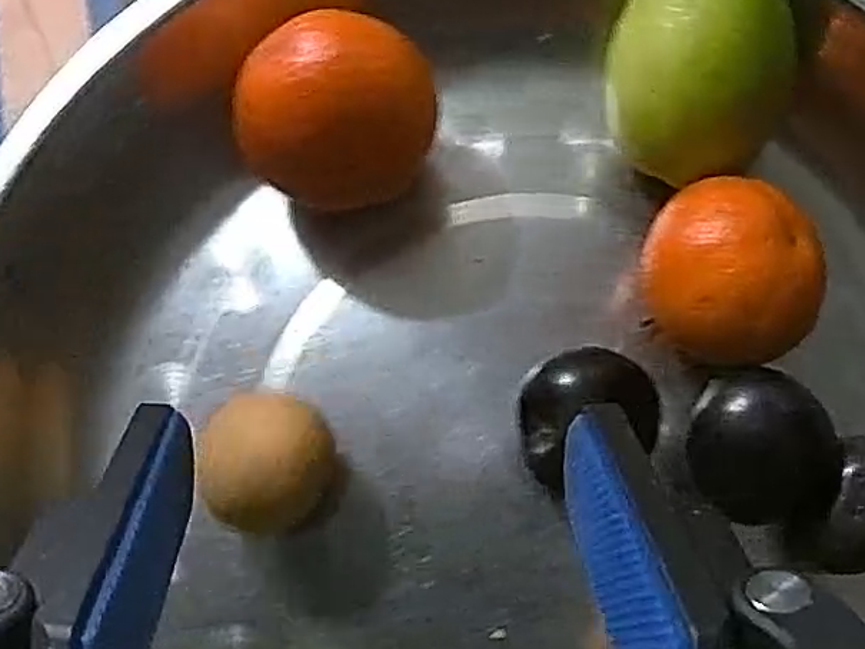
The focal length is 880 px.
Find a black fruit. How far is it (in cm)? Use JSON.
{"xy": [571, 382], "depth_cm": 14.8}
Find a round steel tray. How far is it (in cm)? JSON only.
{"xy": [117, 266], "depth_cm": 17.4}
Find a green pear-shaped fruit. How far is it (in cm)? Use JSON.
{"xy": [705, 35], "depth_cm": 15.0}
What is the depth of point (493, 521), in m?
0.159
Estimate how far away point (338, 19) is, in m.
0.161
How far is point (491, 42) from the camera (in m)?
0.189
